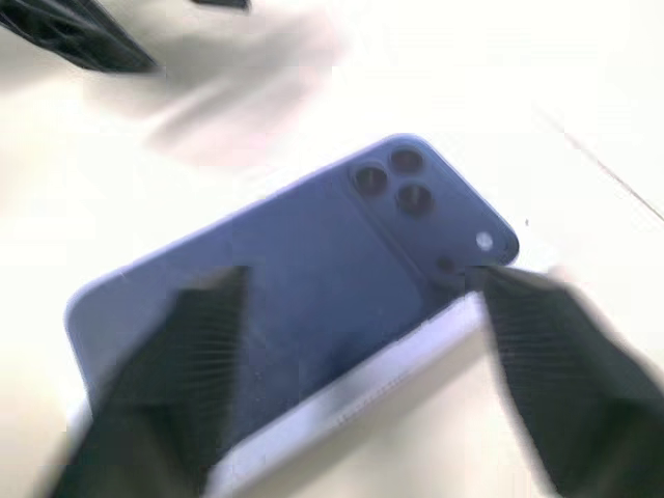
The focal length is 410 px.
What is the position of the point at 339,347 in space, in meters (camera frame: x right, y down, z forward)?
(0.004, 0.033, 0.137)

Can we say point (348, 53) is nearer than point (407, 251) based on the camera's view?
No

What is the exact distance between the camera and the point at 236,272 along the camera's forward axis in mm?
94

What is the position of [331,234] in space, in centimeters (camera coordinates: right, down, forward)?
(0.2, -0.5, 16.1)

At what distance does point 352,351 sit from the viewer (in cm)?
13.7

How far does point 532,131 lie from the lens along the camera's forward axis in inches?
8.99

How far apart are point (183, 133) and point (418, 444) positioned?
0.615 ft

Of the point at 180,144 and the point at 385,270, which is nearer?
the point at 385,270

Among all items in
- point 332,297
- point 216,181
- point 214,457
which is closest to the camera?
point 214,457

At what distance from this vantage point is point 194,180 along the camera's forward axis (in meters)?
0.205

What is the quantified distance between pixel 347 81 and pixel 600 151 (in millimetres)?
147

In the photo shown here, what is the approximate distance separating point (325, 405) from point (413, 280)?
0.054m

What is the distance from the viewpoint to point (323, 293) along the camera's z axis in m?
0.147

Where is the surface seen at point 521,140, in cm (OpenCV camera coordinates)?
(10.7, -6.0, 22.4)

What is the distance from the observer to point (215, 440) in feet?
0.234

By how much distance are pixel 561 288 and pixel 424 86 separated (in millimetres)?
198

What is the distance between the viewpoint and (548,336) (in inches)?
2.80

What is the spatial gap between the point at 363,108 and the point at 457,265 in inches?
4.73

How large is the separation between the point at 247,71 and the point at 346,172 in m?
0.117

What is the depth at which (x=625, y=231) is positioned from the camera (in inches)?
7.72

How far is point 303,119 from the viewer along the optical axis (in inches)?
8.95

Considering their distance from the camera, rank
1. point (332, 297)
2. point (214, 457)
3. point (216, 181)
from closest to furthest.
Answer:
point (214, 457) → point (332, 297) → point (216, 181)

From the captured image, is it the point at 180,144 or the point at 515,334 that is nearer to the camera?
the point at 515,334
